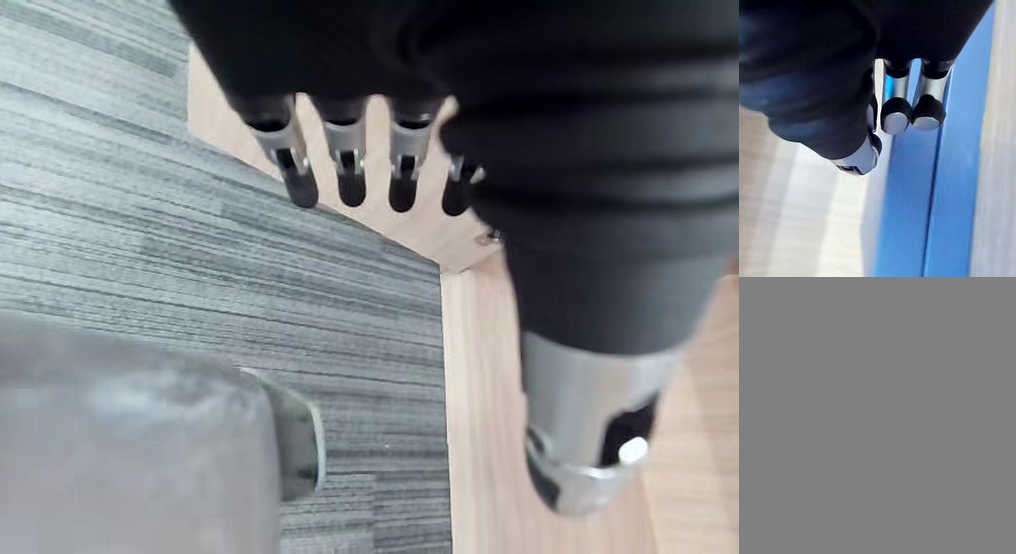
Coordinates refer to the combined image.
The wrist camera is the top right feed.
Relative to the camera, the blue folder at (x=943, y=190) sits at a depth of 15 cm.
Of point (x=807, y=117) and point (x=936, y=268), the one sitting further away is point (x=936, y=268).
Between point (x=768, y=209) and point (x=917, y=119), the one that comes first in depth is point (x=917, y=119).
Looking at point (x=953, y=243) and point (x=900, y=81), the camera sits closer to point (x=900, y=81).
